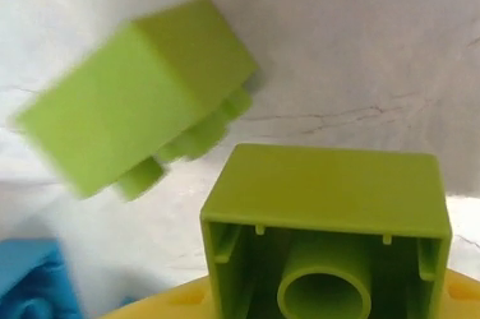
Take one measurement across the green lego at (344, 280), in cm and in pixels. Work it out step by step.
True span ≈ 3.0 cm
Edge pixels: (211, 280), (442, 280)
Span in pixels = 442 − 211 = 231 px
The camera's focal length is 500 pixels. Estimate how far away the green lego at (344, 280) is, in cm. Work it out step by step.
Distance = focal length × true span / span in pixels = 500 × 3.0 / 231 = 6.5 cm
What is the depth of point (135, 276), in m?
0.14
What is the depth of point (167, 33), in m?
0.08
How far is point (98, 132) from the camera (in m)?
0.09
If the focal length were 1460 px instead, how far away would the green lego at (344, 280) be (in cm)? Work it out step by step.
Distance = focal length × true span / span in pixels = 1460 × 3.0 / 231 = 19.0 cm
